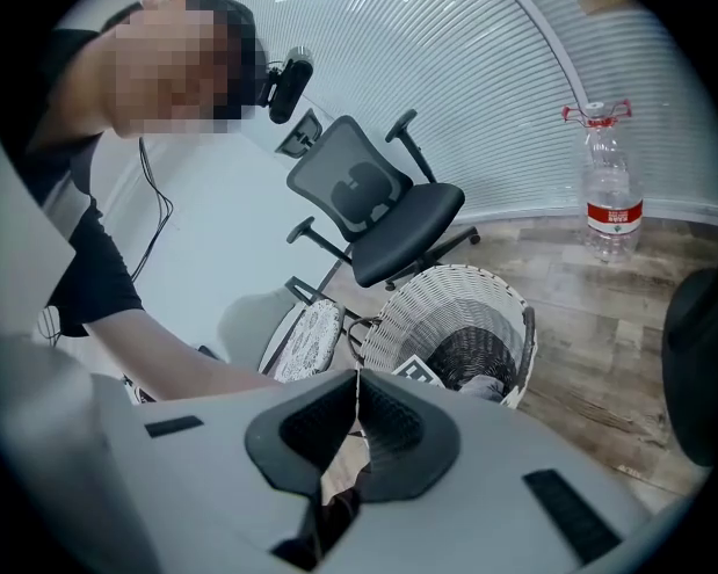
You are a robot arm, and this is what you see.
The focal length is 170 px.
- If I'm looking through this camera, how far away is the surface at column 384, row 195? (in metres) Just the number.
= 0.875
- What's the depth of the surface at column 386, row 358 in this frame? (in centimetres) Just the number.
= 48.7
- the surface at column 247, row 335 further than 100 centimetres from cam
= No
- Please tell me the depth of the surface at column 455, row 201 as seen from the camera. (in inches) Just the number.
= 19.4
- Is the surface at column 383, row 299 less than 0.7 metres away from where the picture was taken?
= No
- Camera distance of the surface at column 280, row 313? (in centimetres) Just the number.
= 86.3
